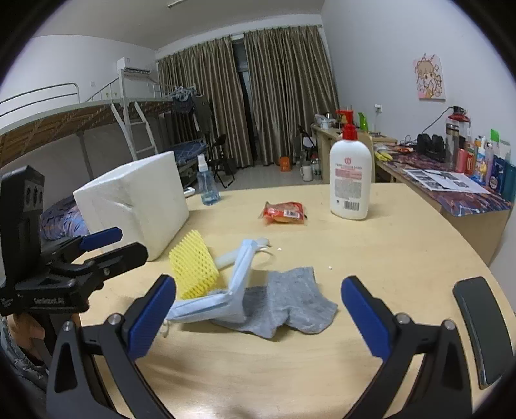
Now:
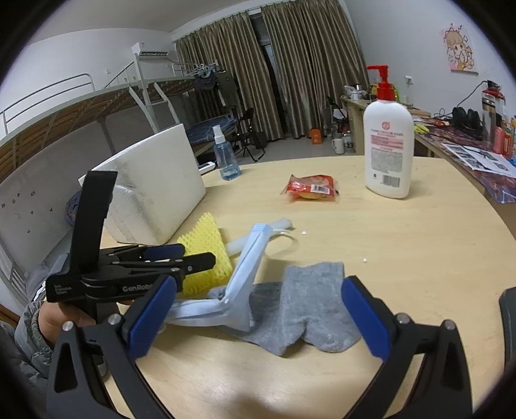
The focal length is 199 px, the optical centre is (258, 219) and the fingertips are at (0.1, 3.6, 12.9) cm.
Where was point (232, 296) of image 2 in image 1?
[234, 290]
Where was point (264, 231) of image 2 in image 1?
[251, 245]
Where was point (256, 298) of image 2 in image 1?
[247, 298]
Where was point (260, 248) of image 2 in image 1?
[250, 257]
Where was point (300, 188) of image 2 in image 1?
[275, 213]
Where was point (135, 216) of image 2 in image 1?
[132, 232]
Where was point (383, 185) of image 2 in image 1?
[345, 209]
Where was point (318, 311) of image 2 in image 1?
[296, 302]
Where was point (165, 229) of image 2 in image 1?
[157, 246]
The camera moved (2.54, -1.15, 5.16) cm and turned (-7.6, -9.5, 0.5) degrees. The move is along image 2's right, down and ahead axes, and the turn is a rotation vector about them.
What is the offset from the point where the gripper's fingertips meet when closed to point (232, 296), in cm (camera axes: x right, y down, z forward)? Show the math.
Same point in image 1: (234, 290)
Lens distortion: small
Without the rotation = (234, 290) rotated by (7.6, 9.5, -0.5) degrees = (268, 261)
Shift in x = 268 - 232 = 36 px
Pixels from centre = 268 - 258 = 10 px
Depth = (focal length * move right - pixels from centre * move ahead) / shift = (199 * 2.54 - 10 * 5.16) / 36 = (505.46 - 51.6) / 36 = 453.86 / 36 = 12.6 cm
Right of the camera: about -1.7 cm
Down from the camera: about 5.2 cm
Offset = (right, down, depth) - fingertips = (-1.7, 5.2, 12.6) - (0.1, 3.6, 12.9) = (-1.8, 1.6, -0.3) cm
Between the fingers? maybe
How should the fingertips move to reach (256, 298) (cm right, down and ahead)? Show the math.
Same point in image 1: (247, 298)
Lens distortion: small
Without the rotation = (247, 298) rotated by (7.6, 9.5, -0.5) degrees = (280, 269)
Shift in y = 269 - 298 = -29 px
Pixels from centre = 269 - 219 = 50 px
Depth = (focal length * move down - pixels from centre * move ahead) / shift = (199 * (-1.15) - 50 * 5.16) / (-29) = (-228.85 - 258) / (-29) = -486.85 / (-29) = 16.8 cm
Right of the camera: about -0.1 cm
Down from the camera: about 7.1 cm
Offset = (right, down, depth) - fingertips = (-0.1, 7.1, 16.8) - (0.1, 3.6, 12.9) = (-0.2, 3.5, 3.9) cm
Between the fingers? no
